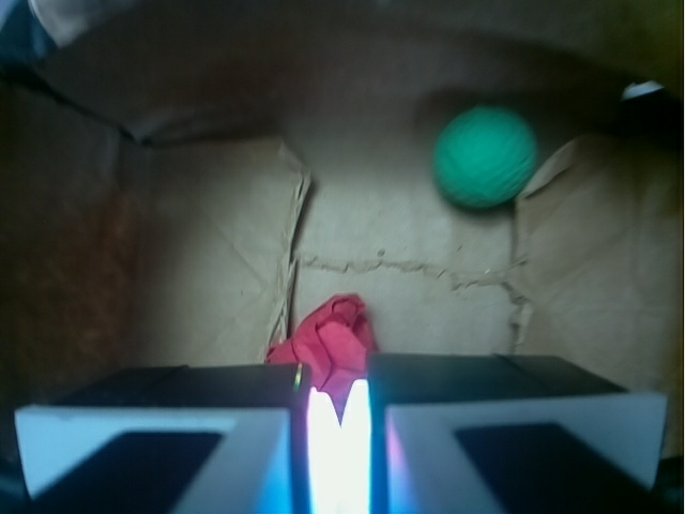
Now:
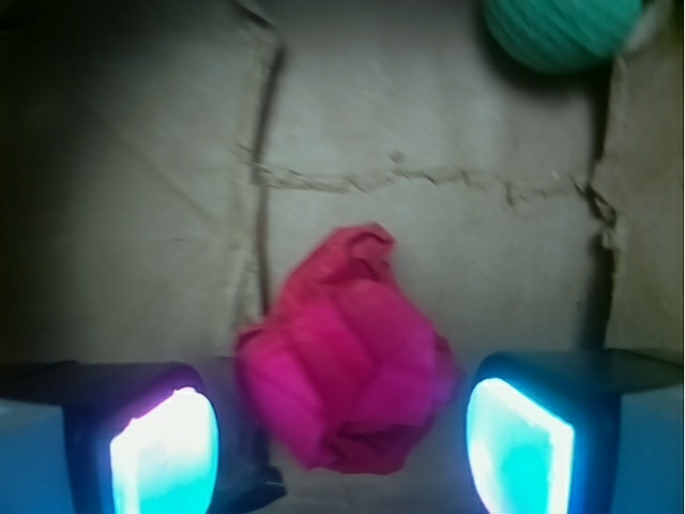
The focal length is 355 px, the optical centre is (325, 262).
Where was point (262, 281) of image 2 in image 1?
[289, 323]
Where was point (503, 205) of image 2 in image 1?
[449, 289]
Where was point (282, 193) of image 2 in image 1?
[307, 270]
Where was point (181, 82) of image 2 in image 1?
[254, 199]
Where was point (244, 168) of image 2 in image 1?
[286, 253]
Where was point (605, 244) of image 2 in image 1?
[513, 320]
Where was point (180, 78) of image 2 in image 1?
[254, 197]
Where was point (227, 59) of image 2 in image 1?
[282, 188]
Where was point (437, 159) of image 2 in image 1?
[406, 256]
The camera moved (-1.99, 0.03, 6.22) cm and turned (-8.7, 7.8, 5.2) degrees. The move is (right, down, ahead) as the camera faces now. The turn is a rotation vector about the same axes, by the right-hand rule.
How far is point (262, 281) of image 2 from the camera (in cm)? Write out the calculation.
In image 1: (289, 323)
Lens distortion: small
Corrected for the turn = (289, 323) rotated by (8.7, -7.8, -5.2) degrees = (243, 274)
Shift in x = 243 − 262 = -19 px
Pixels from centre = 243 − 325 = -82 px
Depth = (focal length × move right − pixels from centre × move ahead) ÷ shift = (355 × (-1.99) − (-82) × 6.22) ÷ (-19) = (-706.45 − (-510.04)) ÷ (-19) = -196.41 ÷ (-19) = 10.3 cm
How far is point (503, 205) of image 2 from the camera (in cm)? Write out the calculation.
In image 1: (449, 289)
Lens distortion: small
Corrected for the turn = (449, 289) rotated by (8.7, -7.8, -5.2) degrees = (397, 226)
Shift in x = 397 − 503 = -106 px
Pixels from centre = 397 − 325 = 72 px
Depth = (focal length × move right − pixels from centre × move ahead) ÷ shift = (355 × (-1.99) − 72 × 6.22) ÷ (-106) = (-706.45 − 447.84) ÷ (-106) = -1154.29 ÷ (-106) = 10.9 cm
